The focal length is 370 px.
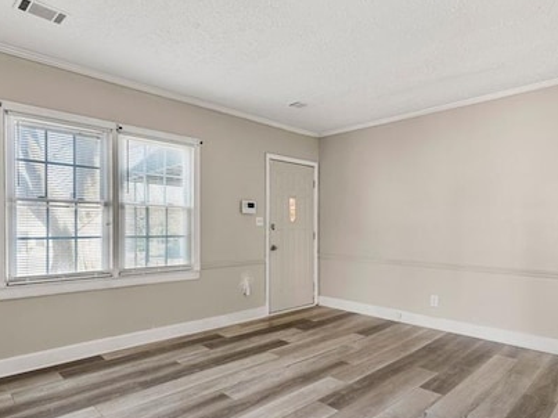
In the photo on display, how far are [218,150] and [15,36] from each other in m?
2.26

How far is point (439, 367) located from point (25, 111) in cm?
423

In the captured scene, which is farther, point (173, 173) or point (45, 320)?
point (173, 173)

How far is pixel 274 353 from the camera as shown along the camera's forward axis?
3627mm

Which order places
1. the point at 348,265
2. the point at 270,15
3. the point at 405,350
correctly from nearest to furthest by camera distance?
the point at 270,15 → the point at 405,350 → the point at 348,265

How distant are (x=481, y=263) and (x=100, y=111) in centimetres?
438

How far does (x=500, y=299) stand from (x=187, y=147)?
3.86 metres

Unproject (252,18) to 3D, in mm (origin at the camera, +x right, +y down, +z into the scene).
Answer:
(-194, -1330, 2678)

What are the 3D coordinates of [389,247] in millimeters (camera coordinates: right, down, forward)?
(1475, 522, 5132)

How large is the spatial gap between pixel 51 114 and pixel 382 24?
9.25 feet

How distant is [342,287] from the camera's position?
18.4ft

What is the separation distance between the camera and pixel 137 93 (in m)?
3.87

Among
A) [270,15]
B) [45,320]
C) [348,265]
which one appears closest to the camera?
[270,15]

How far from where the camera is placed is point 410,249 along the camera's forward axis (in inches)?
194

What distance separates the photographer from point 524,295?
13.3 feet

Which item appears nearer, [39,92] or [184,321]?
[39,92]

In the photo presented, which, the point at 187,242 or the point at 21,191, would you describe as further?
the point at 187,242

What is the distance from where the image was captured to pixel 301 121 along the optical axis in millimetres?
5310

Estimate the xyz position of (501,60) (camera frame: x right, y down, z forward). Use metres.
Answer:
(1.92, -1.29, 3.44)

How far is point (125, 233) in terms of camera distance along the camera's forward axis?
3715 mm

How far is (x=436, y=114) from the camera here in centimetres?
477

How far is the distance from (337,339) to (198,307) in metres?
1.62

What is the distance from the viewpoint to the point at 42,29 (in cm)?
277
